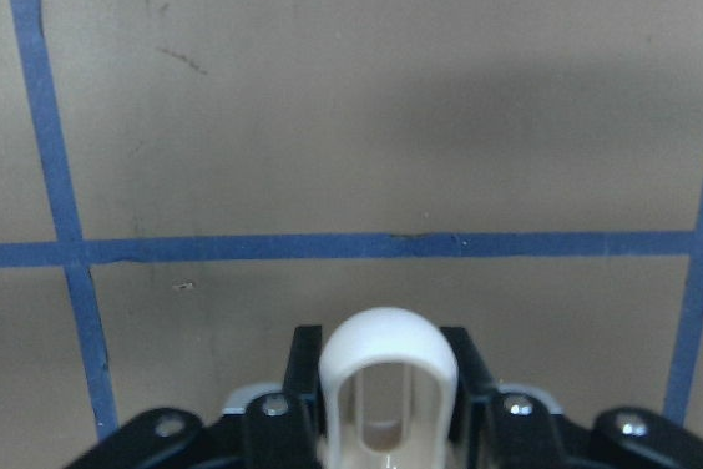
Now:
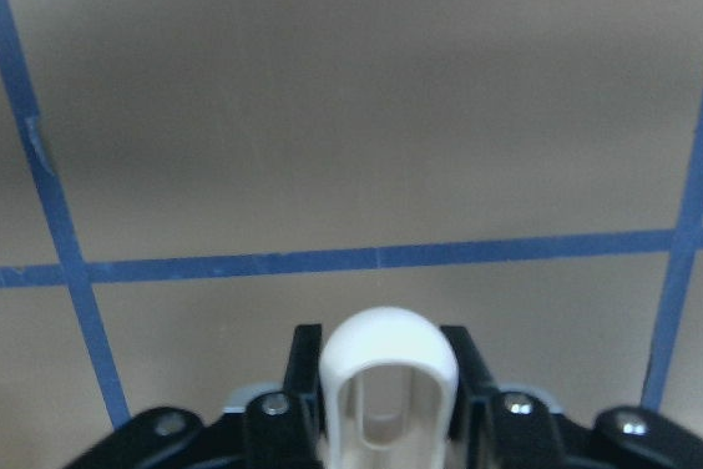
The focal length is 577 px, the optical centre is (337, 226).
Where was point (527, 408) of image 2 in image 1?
on the gripper
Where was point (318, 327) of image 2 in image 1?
on the gripper
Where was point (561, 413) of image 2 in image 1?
on the gripper
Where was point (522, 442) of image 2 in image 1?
on the gripper
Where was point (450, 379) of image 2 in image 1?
moved
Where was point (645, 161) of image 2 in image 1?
out of view
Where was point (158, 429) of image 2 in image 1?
on the gripper
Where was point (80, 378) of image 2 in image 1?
out of view
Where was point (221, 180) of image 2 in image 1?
out of view
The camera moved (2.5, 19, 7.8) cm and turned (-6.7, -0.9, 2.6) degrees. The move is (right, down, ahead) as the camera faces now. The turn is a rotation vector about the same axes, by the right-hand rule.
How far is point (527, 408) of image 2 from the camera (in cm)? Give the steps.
Match in image 1: it moves with the camera, so can't triangulate
Estimated depth ≈ 10.3 cm
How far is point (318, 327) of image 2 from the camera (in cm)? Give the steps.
Match in image 1: it moves with the camera, so can't triangulate
Estimated depth ≈ 14.5 cm
